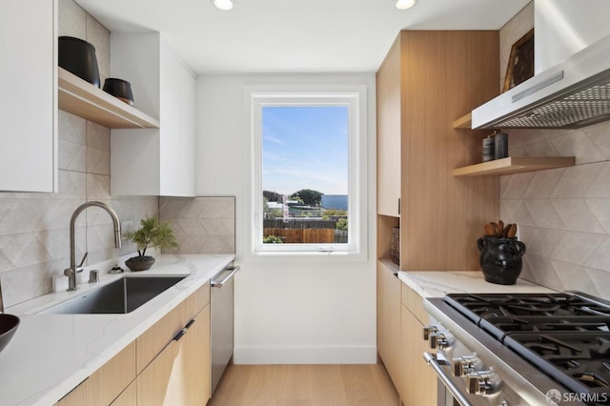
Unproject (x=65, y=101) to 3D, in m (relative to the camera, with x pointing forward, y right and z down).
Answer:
(1.41, -1.05, -0.44)

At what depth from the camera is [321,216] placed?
2.79m

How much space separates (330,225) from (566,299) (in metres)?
1.71

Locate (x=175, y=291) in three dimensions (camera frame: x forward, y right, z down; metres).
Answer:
(1.50, -0.60, 0.41)

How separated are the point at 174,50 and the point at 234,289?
1809 millimetres

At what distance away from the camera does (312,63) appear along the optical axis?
94.7 inches

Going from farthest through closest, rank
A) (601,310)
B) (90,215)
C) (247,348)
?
(247,348), (90,215), (601,310)

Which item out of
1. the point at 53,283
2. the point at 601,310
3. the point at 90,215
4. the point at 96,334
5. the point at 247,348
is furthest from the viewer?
the point at 247,348

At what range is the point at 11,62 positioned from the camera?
973mm

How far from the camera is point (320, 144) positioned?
277 cm

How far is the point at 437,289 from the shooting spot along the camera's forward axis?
154 centimetres

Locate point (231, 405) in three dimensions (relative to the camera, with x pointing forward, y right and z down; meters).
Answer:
(2.09, -0.48, 1.31)

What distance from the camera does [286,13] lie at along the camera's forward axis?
178 centimetres

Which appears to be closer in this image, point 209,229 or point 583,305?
point 583,305

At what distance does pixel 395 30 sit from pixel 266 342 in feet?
7.94

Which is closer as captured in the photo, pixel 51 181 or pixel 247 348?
pixel 51 181

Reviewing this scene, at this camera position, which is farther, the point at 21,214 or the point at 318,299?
the point at 318,299

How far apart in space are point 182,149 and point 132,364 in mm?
1582

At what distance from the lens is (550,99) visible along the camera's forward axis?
41.3 inches

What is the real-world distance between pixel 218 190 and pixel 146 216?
569 millimetres

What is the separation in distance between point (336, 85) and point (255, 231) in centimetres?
137

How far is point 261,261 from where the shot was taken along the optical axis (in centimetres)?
261

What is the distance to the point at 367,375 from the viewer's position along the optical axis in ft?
7.97
